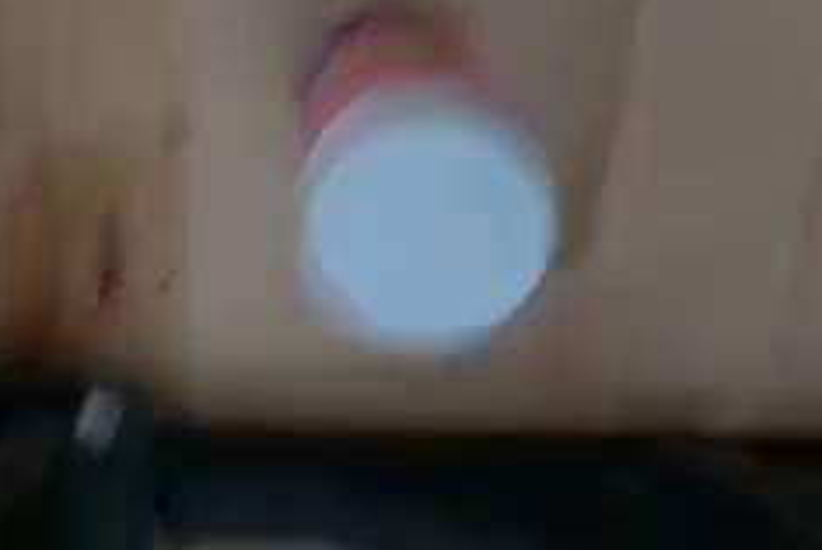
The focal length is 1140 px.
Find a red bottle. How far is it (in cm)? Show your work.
Position in the image: (424, 208)
Endpoints: (302, 178), (550, 178)
Apparent size = 550 - 302 = 248 px
Real size ≈ 3.9 cm
Distance from the camera = focal length * real size / apparent size = 1140 * 3.9 / 248 = 17.9 cm
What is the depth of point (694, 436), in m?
0.289
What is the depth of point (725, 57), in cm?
24.5
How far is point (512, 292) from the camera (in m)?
0.183
